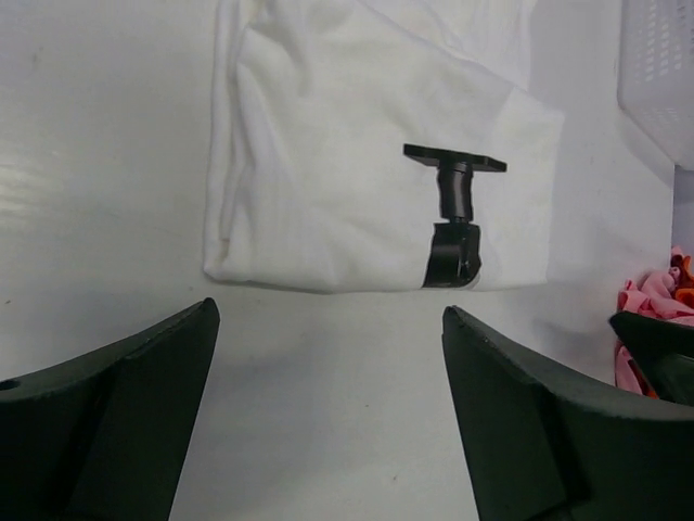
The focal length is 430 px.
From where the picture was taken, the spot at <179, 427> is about twelve centimetres away.
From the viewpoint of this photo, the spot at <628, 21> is forty-nine centimetres away.
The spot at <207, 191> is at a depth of nineteen centimetres.
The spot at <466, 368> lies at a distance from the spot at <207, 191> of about fourteen centimetres.
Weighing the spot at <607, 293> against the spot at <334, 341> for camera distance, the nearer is the spot at <334, 341>.
